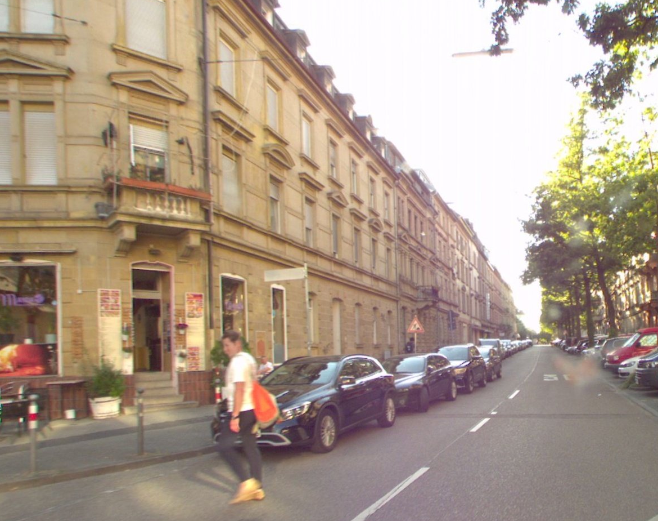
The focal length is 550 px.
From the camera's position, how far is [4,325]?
15196 mm

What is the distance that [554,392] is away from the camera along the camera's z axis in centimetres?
1581

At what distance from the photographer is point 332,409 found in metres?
8.74

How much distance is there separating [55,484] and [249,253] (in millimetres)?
11273

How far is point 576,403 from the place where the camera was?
12915mm

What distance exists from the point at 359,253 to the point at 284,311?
9347 millimetres

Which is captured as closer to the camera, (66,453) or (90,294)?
(66,453)

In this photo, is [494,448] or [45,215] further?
[45,215]

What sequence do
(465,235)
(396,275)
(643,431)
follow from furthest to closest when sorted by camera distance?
1. (465,235)
2. (396,275)
3. (643,431)

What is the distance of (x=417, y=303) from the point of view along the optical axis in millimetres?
39606

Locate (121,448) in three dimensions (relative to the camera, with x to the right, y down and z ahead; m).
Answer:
(-3.36, 3.14, 9.73)

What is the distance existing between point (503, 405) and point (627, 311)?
6127 cm

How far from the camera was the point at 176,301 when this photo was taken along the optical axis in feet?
52.0

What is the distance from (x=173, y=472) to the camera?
7.82 metres

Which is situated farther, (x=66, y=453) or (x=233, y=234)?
(x=233, y=234)

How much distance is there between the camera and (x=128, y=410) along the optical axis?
1425 centimetres

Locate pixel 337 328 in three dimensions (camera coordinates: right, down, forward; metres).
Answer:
(0.52, 3.20, 26.25)

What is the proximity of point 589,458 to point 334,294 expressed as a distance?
19.0m

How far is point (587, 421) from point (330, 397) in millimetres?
5287

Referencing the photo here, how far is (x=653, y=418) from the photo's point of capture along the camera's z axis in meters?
9.74

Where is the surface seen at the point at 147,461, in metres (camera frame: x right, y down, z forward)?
(-2.65, 3.00, 8.65)

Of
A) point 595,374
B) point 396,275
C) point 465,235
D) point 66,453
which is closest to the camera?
point 66,453

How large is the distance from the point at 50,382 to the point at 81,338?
1.20 meters
